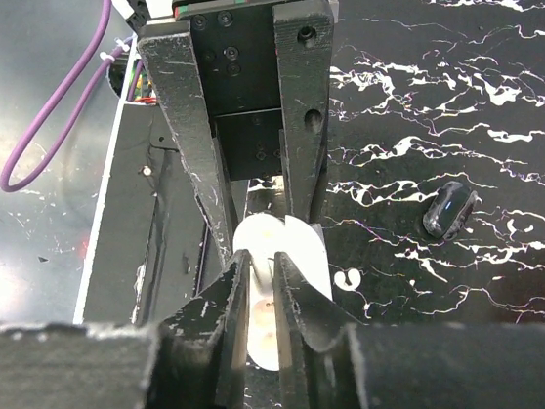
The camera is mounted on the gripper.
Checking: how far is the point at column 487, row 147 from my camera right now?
45.5 cm

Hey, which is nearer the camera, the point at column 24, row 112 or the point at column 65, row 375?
The point at column 65, row 375

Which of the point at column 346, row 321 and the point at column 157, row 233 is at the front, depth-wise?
The point at column 346, row 321

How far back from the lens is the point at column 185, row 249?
43.2 cm

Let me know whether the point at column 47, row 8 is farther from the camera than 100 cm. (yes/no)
No

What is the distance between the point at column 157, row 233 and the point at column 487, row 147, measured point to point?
40.0 cm

